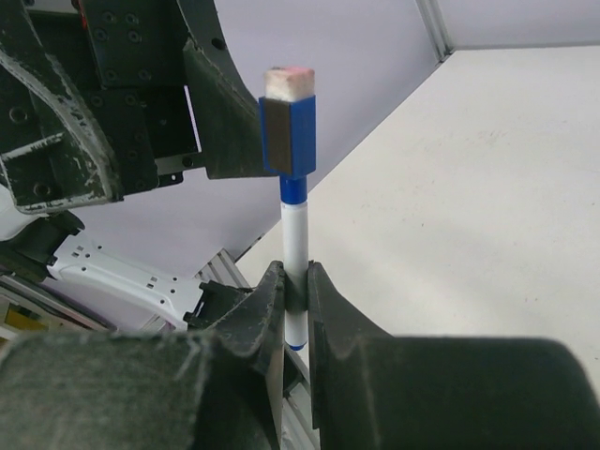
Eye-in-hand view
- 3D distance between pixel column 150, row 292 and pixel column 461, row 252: 0.417 m.
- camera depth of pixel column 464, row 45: 0.845 m.
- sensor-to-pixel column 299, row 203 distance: 0.121 m.
